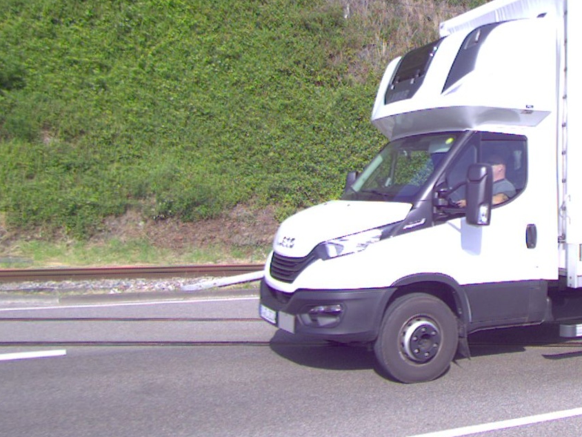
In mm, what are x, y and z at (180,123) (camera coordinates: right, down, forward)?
(-3109, -2716, 21247)

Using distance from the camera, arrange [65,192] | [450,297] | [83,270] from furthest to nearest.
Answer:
[65,192]
[83,270]
[450,297]

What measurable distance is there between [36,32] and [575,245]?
68.5 ft

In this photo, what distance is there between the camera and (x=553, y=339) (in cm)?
731

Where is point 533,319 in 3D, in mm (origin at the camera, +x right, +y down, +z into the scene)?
(2233, 917, 6017)

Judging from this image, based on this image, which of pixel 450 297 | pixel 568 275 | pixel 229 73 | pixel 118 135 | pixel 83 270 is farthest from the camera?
pixel 229 73

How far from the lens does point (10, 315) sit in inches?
389

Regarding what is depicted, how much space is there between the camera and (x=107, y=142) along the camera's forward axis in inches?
799

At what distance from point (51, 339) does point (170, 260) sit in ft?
27.9

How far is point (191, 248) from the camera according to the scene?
17.6 metres

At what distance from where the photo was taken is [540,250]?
6000 mm

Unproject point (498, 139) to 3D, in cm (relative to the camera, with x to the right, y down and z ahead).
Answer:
(206, -76, 649)

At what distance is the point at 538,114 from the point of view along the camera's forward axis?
590cm

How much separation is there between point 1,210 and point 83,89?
5.28m

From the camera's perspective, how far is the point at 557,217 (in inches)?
218

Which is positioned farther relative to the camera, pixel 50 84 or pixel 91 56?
pixel 91 56

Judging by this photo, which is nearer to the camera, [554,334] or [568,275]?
[568,275]

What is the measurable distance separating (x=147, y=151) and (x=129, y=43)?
16.8 ft

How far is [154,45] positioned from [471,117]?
18.4m

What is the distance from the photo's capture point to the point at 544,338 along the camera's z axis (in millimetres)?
7386

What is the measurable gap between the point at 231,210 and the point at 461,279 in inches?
519

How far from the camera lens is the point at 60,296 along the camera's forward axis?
37.5 ft
